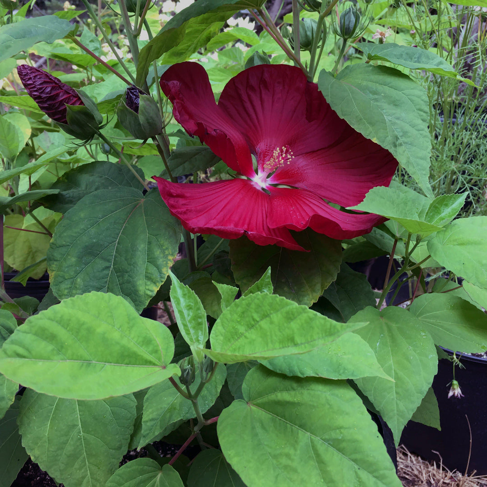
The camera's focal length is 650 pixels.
For this image, determine the depth of the hibiscus petal at (304, 133). Report lengths in inches. Answer: 20.5 inches
For this image, determine the depth of the spot at pixel (422, 354). Report lengths in inches. Answer: 17.7 inches
For this image, determine the depth of the red flower bud at (48, 92). Report lengths in inches. Answer: 17.7 inches
